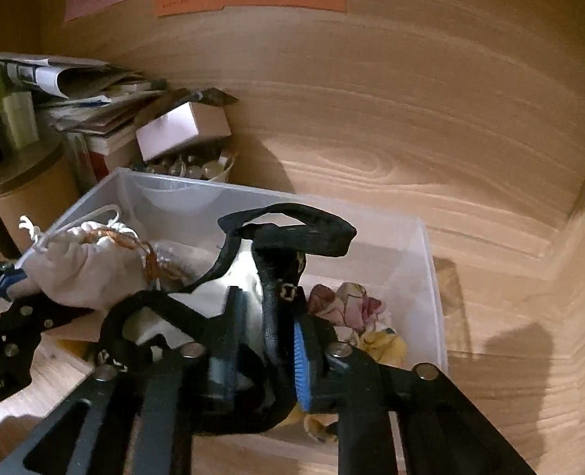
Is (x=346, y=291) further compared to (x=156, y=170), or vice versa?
(x=156, y=170)

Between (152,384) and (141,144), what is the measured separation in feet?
0.809

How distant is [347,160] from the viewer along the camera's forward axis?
11.08 inches

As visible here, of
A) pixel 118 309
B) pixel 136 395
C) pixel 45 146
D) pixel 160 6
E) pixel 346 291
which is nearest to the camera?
pixel 136 395

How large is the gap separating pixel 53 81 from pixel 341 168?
0.295 meters

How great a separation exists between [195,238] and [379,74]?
223 millimetres

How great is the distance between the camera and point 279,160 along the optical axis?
0.302 metres

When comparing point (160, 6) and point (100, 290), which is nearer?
point (100, 290)

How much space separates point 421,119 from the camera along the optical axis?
0.233 m

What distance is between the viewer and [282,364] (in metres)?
0.093

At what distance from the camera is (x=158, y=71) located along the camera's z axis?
0.261m

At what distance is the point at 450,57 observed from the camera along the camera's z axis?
186mm

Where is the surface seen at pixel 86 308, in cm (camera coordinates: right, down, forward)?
(-10.0, 3.6, 11.1)

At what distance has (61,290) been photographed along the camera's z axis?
9.5cm

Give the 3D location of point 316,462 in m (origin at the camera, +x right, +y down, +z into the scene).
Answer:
(0.018, 0.132, 0.128)

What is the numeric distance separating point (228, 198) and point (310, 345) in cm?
14.6

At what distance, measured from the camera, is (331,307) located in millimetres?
143

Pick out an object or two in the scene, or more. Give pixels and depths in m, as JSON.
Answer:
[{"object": "bin", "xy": [427, 272], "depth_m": 0.152}]
